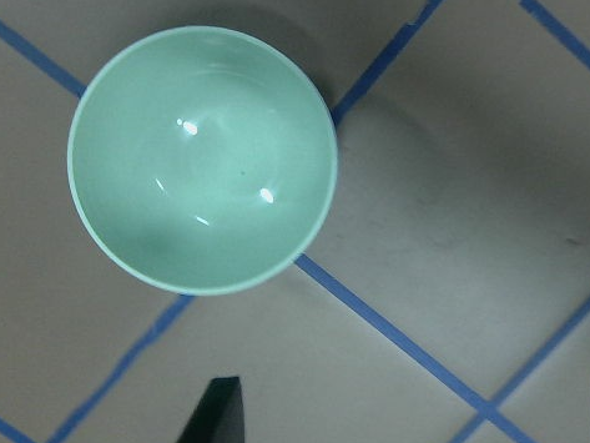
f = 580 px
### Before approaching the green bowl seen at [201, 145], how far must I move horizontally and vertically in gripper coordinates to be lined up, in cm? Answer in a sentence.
Shift 12.9 cm left and 5.4 cm up.

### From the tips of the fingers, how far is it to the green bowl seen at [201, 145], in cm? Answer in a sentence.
That's about 27.8 cm.

